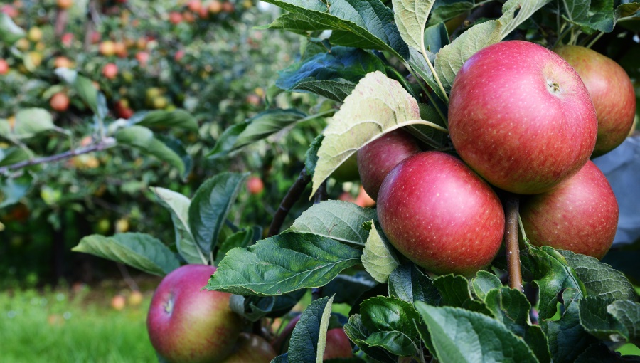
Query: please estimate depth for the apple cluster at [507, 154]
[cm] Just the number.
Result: 35.2
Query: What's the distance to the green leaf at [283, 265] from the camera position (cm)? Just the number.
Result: 39.9
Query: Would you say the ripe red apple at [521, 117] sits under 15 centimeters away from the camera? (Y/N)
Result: N.
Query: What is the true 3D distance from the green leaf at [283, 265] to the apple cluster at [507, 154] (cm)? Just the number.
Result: 13.0
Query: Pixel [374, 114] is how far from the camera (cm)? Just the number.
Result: 35.4
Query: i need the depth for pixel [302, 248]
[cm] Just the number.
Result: 40.3
